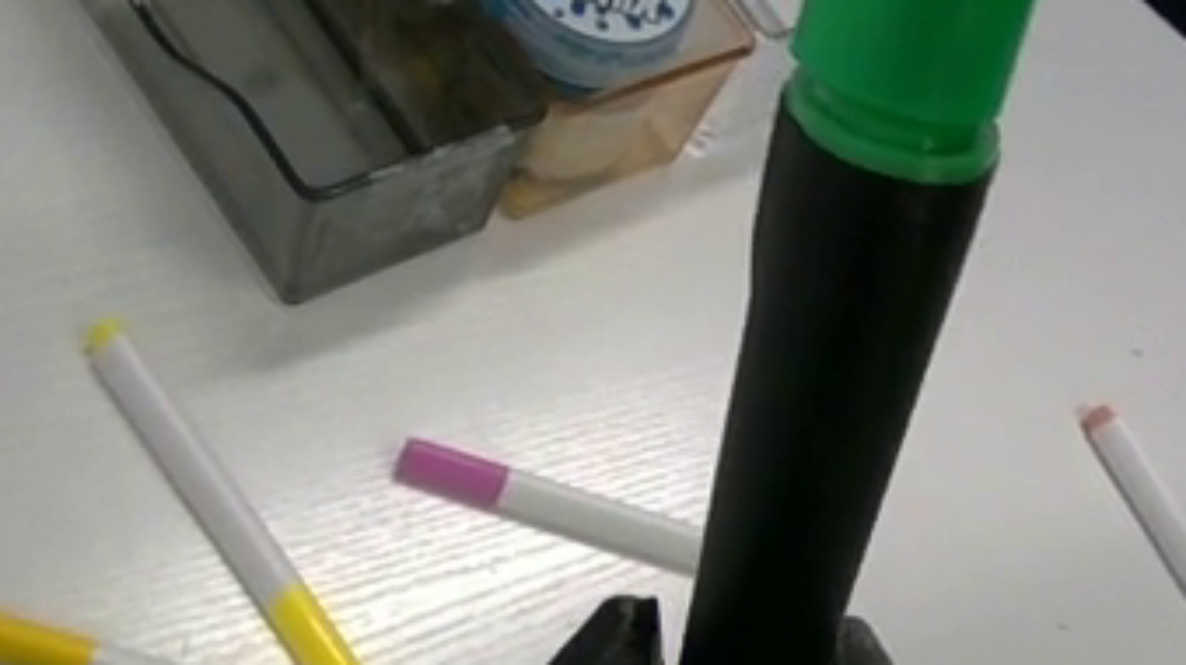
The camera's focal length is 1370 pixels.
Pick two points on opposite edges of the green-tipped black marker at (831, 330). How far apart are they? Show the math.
True span ~ 1.4 cm
Edges: (749, 310), (928, 355)
Span in pixels = sqrt((928 - 749)**2 + (355 - 310)**2) = 185 px
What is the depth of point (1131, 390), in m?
0.537
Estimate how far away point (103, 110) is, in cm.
40.6
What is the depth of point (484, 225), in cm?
44.1
